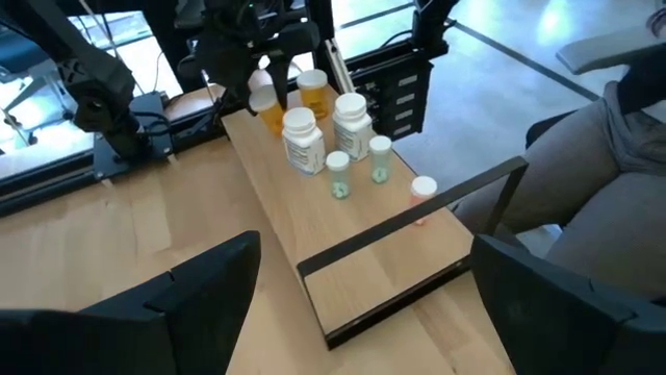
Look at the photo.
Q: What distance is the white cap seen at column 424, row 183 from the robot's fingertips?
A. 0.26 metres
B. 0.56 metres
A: A
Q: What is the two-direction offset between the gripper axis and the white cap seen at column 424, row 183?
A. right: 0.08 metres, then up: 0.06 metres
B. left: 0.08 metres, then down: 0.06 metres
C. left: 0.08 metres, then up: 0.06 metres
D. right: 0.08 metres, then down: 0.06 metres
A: D
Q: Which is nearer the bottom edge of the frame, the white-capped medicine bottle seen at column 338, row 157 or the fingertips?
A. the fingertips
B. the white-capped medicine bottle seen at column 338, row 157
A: A
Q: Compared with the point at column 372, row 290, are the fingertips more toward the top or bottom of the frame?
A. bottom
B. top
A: B
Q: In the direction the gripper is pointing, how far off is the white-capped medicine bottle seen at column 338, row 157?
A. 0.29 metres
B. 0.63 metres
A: A
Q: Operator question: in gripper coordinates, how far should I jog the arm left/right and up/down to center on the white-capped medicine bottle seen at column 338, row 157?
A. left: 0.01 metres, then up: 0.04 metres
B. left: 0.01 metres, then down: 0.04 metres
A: B
